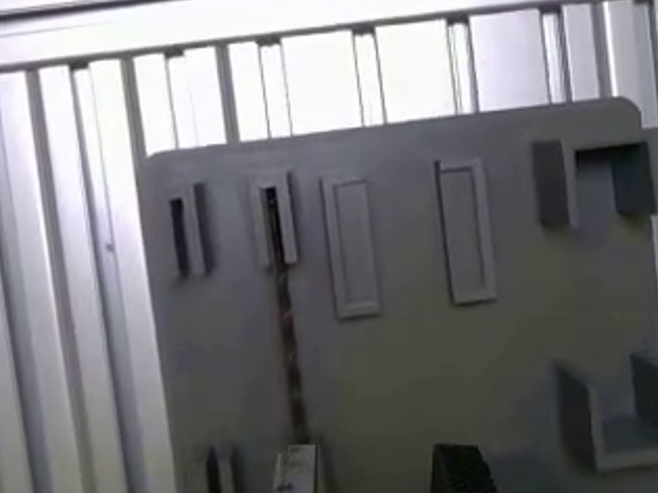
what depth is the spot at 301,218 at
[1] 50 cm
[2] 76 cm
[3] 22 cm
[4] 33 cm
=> 4
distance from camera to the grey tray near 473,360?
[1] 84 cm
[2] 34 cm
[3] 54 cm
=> 2
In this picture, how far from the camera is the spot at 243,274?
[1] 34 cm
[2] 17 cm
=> 1
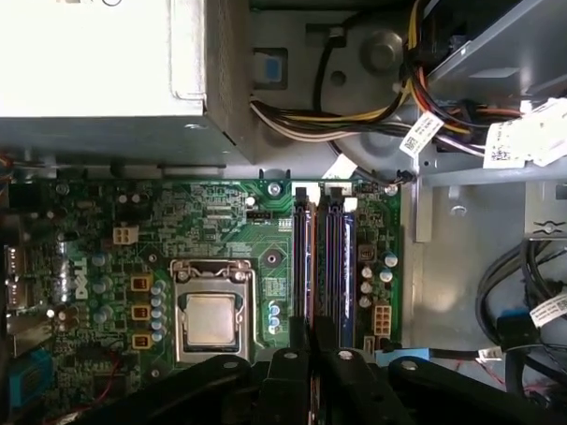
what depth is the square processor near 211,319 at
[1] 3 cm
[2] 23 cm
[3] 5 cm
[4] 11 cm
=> 2
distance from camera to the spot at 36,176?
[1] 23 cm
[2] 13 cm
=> 1
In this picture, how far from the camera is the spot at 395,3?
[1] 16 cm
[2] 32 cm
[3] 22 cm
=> 3
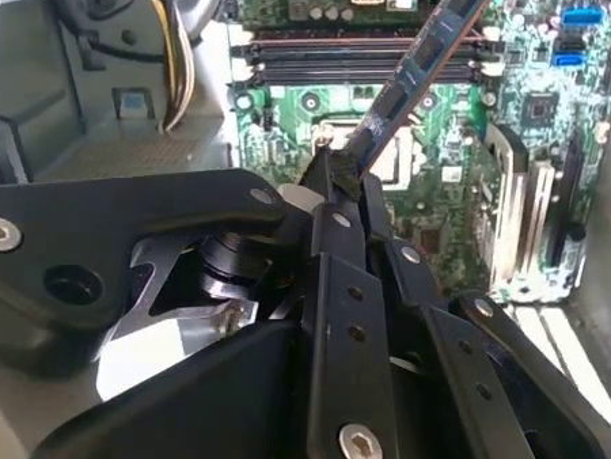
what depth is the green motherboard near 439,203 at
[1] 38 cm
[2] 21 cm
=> 1
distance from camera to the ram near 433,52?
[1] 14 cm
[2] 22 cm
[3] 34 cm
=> 1
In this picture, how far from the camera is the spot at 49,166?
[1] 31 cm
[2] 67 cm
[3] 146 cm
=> 1
